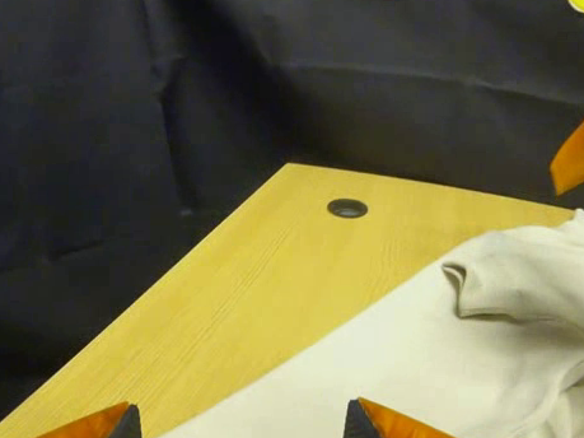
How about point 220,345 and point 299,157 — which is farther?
point 299,157

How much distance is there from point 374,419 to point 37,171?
0.65 meters

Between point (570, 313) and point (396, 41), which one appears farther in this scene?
point (396, 41)

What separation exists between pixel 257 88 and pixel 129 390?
1.808 feet

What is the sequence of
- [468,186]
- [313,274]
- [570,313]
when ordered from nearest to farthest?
1. [570,313]
2. [313,274]
3. [468,186]

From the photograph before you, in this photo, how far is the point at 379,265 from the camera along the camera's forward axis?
1.385ft

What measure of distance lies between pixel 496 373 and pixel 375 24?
527mm

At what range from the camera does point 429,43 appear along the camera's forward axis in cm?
51.4

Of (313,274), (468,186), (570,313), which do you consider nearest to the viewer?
(570,313)

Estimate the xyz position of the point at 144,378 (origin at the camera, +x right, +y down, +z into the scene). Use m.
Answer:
(-0.112, 0.139, 0.275)

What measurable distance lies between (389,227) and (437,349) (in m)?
0.23

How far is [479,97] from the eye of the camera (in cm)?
51.9

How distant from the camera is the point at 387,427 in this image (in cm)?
11.5

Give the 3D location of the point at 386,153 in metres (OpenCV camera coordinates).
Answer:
(0.148, -0.117, 0.617)

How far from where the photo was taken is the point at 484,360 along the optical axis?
10.55 inches

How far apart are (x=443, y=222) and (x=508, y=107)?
21.9cm

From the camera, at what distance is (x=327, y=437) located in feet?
0.74

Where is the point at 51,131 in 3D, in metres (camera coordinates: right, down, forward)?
(-0.383, -0.168, 0.563)

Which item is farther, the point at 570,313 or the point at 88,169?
the point at 88,169

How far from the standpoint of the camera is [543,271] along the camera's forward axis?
35.9 cm

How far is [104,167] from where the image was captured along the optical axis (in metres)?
0.65

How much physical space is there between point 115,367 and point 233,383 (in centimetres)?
9.9

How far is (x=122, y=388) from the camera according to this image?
0.864ft
